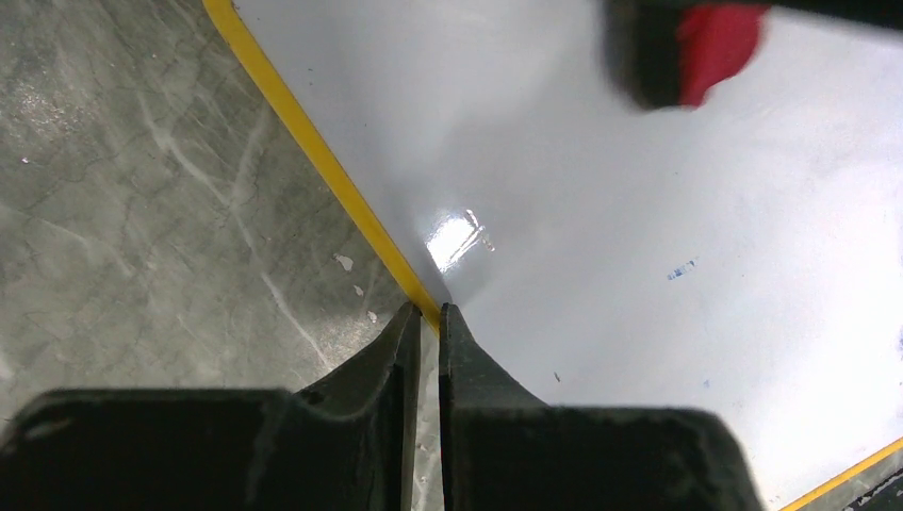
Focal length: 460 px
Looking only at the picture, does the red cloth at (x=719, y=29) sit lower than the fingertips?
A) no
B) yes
A) no
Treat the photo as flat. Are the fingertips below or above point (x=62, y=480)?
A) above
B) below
A) above
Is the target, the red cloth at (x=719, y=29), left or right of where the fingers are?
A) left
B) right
B) right
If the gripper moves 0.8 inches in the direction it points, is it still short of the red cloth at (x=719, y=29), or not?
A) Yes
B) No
A) Yes
